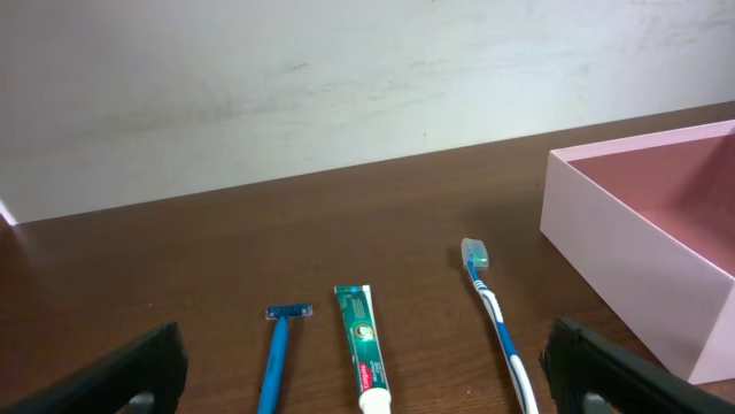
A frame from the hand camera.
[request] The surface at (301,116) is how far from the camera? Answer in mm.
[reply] roughly 581 millimetres
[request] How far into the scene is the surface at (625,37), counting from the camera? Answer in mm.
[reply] roughly 574 millimetres
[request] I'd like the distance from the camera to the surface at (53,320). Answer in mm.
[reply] roughly 390 millimetres
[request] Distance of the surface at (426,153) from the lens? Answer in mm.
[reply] roughly 631 millimetres
